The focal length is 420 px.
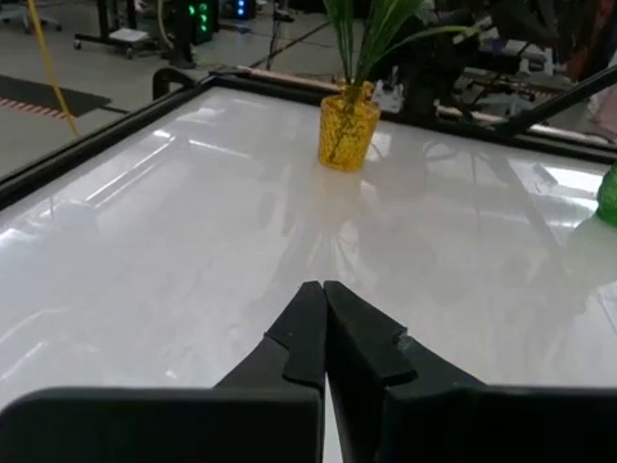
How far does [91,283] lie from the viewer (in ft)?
1.00

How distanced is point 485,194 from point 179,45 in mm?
4353

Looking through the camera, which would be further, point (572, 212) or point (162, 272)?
point (572, 212)

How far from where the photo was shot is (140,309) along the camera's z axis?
293mm

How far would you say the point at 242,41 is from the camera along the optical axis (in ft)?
16.78

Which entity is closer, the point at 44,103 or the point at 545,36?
the point at 545,36

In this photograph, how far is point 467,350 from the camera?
310mm

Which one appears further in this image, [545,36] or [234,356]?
[545,36]

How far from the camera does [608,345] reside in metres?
0.34

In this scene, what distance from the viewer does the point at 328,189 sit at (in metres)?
0.48

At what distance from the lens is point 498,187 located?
0.56m

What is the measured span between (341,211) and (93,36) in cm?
501.1

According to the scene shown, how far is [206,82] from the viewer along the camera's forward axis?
28.51 inches

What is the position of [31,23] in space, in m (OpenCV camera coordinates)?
(-3.221, -2.416, 4.619)

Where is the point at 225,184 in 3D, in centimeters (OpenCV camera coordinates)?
(-9.3, -5.2, 46.2)

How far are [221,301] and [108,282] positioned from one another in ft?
0.29

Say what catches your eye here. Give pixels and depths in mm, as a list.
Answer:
- yellow vase (347,129): 502 mm
